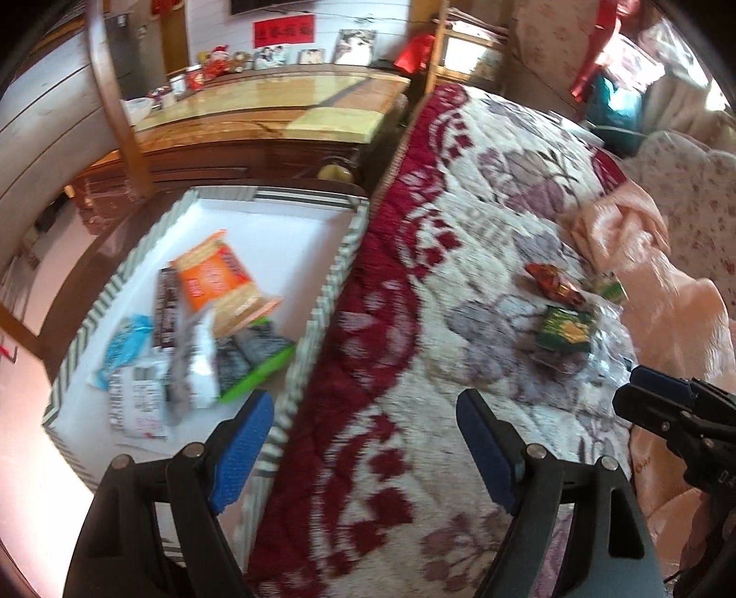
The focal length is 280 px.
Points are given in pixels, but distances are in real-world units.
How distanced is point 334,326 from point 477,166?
0.361m

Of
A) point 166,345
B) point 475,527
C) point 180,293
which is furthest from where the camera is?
point 180,293

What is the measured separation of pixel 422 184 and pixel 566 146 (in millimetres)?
357

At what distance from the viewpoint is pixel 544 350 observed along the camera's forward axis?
0.659ft

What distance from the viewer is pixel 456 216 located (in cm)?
33.3

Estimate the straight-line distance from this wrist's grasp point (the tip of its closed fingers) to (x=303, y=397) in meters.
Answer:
0.087

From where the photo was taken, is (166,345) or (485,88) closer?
(166,345)

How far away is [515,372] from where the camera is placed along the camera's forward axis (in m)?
0.204

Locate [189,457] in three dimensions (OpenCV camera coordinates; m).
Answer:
(-0.052, 0.042, 0.065)

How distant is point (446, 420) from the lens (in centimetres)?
19.6

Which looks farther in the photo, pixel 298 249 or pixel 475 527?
pixel 298 249

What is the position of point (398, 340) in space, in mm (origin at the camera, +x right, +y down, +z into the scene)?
(28, 19, 229)

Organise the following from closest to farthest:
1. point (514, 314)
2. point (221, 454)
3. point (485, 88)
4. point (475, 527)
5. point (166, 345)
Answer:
point (221, 454) → point (475, 527) → point (166, 345) → point (514, 314) → point (485, 88)

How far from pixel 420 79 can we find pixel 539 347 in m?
1.460

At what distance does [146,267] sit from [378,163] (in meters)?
0.571

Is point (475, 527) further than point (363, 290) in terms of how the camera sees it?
No

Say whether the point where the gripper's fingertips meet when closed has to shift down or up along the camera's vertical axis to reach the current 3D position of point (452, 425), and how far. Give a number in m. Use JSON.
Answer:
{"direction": "down", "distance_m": 0.046}

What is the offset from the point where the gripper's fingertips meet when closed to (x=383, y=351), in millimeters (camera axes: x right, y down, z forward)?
(16, -7, 95)

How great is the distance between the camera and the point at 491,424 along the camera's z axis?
0.085m

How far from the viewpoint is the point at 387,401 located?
0.672 ft

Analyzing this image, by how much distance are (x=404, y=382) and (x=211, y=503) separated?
17.3cm

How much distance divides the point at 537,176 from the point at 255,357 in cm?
49.1

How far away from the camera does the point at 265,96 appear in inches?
23.96

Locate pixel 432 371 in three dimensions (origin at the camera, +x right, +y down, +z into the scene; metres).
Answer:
(0.054, 0.042, 0.215)

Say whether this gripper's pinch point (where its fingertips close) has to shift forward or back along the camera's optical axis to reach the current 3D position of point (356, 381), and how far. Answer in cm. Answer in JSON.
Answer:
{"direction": "forward", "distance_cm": 8.4}

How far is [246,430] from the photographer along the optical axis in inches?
3.39

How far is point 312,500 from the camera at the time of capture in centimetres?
16.7
